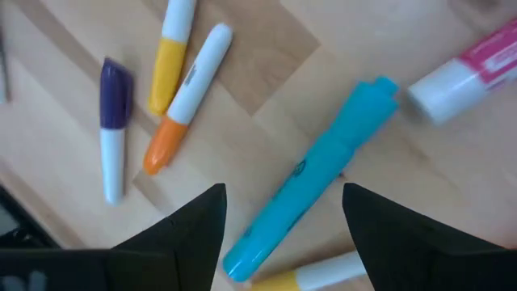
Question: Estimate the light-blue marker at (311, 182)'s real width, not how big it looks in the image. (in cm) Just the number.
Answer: 1.6

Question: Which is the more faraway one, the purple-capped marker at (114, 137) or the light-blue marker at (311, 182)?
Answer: purple-capped marker

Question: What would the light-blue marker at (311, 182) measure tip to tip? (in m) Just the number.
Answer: 0.120

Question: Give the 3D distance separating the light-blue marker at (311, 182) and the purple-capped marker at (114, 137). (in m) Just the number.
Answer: 0.112

